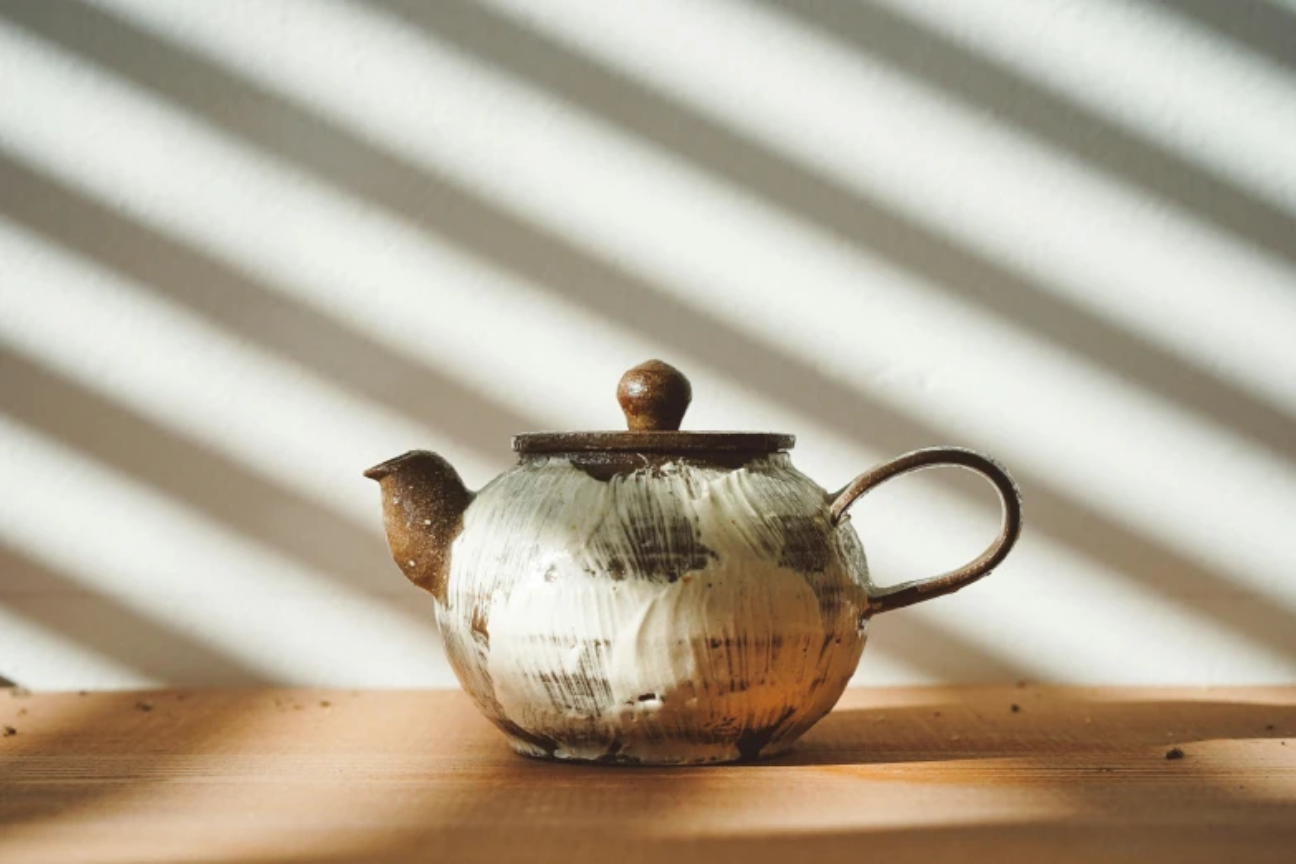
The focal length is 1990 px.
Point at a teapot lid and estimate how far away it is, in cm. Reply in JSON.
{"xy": [652, 421], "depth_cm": 52.6}
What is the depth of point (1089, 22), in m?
0.662
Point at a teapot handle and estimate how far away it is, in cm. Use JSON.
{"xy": [965, 570], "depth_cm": 52.4}
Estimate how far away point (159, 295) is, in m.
0.674
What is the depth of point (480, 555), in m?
0.511
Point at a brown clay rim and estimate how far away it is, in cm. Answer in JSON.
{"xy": [652, 442], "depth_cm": 51.3}
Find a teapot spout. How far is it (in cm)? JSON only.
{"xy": [421, 515], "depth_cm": 52.6}
